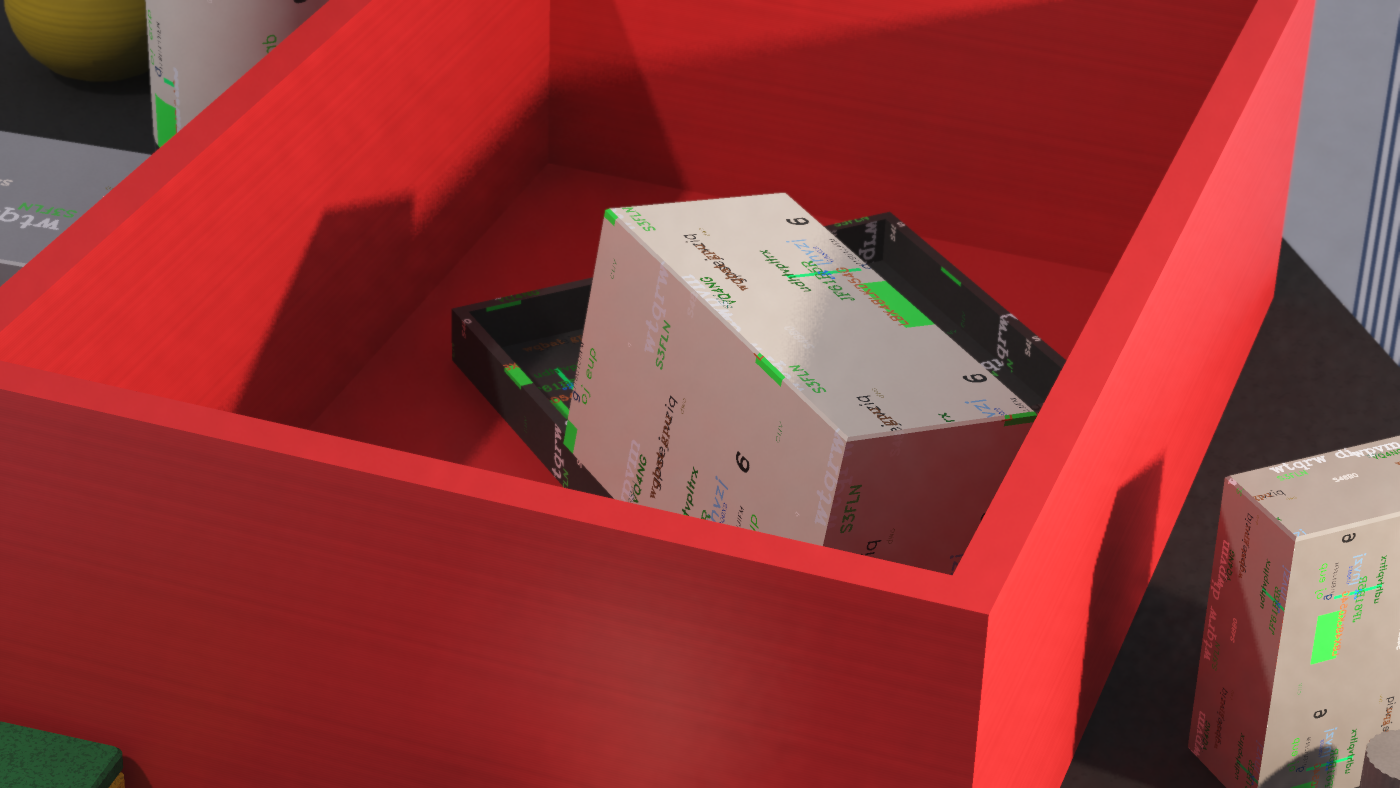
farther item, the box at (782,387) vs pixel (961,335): pixel (961,335)
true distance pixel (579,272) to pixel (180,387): 206 mm
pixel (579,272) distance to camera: 1044 mm
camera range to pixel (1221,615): 813 mm
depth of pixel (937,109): 1048 mm
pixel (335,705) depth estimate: 757 mm
